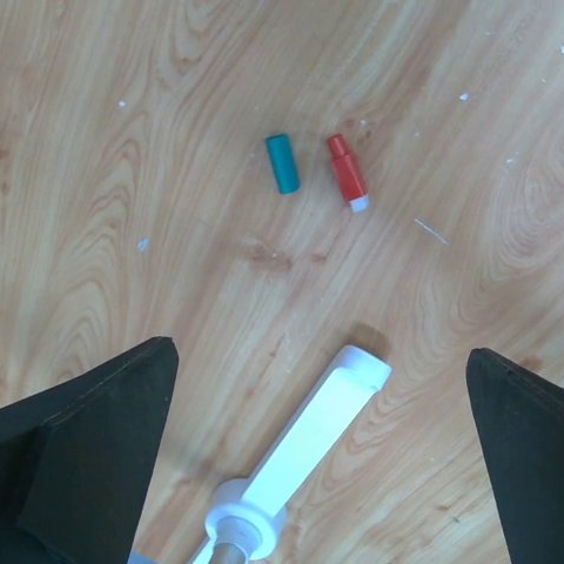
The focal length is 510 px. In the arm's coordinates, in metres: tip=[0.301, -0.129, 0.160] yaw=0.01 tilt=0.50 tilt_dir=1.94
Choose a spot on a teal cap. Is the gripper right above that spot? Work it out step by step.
Teal cap: pixel (279, 143)
Going straight down, the gripper lands at: (372, 218)
Gap right in the image ≈ -0.051 m
Gap up in the image ≈ 0.041 m
Image right, in the arm's axes = (cos(yaw), sin(yaw)) = (cos(0.01), sin(0.01)) = (1.000, 0.010)
Image up, in the arm's axes = (-sin(yaw), cos(yaw)) = (-0.010, 1.000)
Move = gap right × image right + gap up × image up = -0.051 × (1.000, 0.010) + 0.041 × (-0.010, 1.000) = (-0.051, 0.040) m
Goal = tip + move = (0.301, -0.129) + (-0.051, 0.040) = (0.250, -0.089) m
Distance to move = √((-0.051)² + 0.040²) = 0.065 m
Lined up (within 0.02 m)? 0.065 ≥ 0.02, so no
